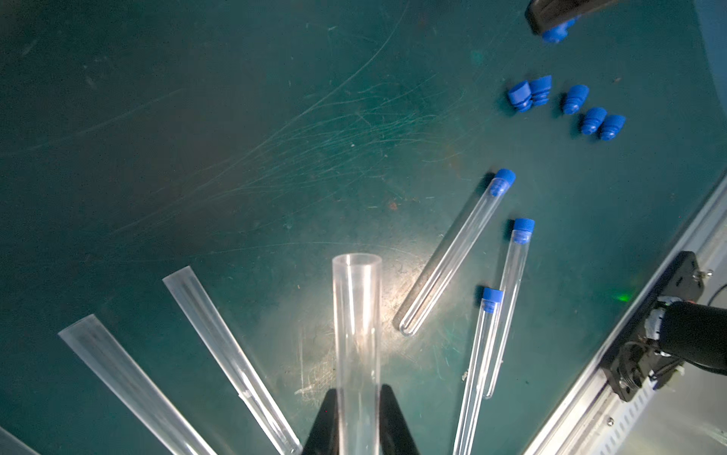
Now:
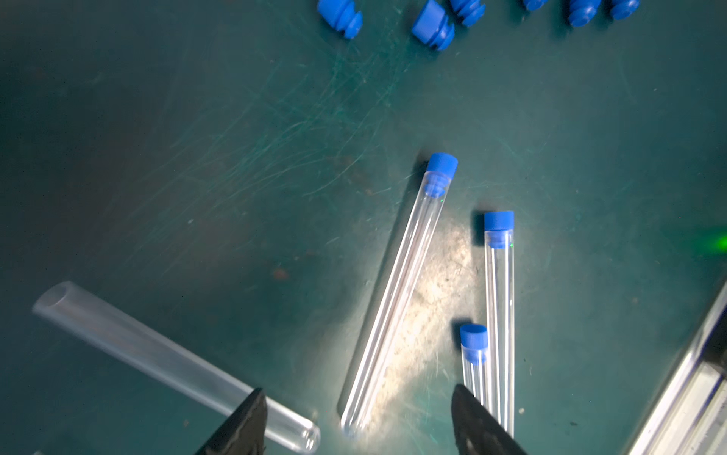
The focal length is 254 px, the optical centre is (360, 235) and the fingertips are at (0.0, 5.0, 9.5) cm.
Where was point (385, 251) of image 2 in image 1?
[455, 219]
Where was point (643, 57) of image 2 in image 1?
[608, 167]
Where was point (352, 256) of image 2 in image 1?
[437, 213]
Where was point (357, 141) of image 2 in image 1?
[461, 142]
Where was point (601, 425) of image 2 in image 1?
[541, 389]
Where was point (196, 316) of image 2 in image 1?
[333, 211]
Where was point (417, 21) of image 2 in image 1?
[515, 90]
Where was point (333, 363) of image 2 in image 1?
[402, 280]
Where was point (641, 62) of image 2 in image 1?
[607, 169]
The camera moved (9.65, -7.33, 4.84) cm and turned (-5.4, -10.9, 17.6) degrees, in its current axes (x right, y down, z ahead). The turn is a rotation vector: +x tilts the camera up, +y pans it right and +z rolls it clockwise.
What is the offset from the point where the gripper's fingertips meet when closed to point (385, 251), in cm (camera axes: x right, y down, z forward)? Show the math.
Match in image 1: (455, 219)
Lens distortion: small
Without the rotation = (455, 219) rotated by (5.4, 10.9, -17.6) degrees = (502, 153)
Shift in x = 502 - 385 = 117 px
Pixels from centre = 502 - 360 = 142 px
Depth = (focal length × move right - pixels from centre × move ahead) / shift = (254 × 9.65 - 142 × 4.84) / 117 = (2451.1 - 687.28) / 117 = 1763.82 / 117 = 15.1 cm
Right of the camera = (x - centre x) × depth / focal length = (385 - 360) × 15.1 / 254 = 1.5 cm
Down from the camera = (y - centre y) × depth / focal length = (251 - 235) × 15.1 / 254 = 1.0 cm
From the fingertips = (right, down, depth) - fingertips = (1.5, 1.0, 15.1) - (0.0, 5.0, 9.5) = (1.5, -4.0, 5.6) cm
If I closed now, would that point be between the fingertips? no
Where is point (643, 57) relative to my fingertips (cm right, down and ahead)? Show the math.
Match in image 1: (608, 167)
Lens distortion: small
Without the rotation = (608, 167) rotated by (5.4, 10.9, -17.6) degrees = (693, 16)
Shift in x = 693 - 643 = 50 px
Pixels from centre = 693 - 360 = 333 px
Depth = (focal length × move right - pixels from centre × move ahead) / shift = (254 × 9.65 - 333 × 4.84) / 50 = (2451.1 - 1611.72) / 50 = 839.38 / 50 = 16.8 cm
Right of the camera ≈ 18.7 cm
Down from the camera ≈ -11.1 cm
From the fingertips = (right, down, depth) - fingertips = (18.7, -11.1, 16.8) - (0.0, 5.0, 9.5) = (18.7, -16.1, 7.3) cm
If I closed now, would that point be between the fingertips? no
